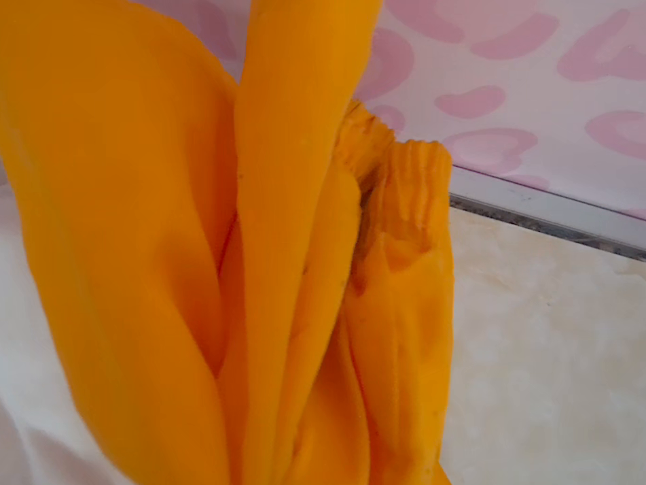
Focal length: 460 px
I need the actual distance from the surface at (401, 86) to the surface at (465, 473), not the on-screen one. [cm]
approximately 22.5 cm
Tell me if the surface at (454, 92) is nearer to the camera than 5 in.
no
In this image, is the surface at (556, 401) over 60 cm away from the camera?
no
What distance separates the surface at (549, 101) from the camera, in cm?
approximately 27.7 cm
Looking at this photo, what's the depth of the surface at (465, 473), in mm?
approximately 307 mm
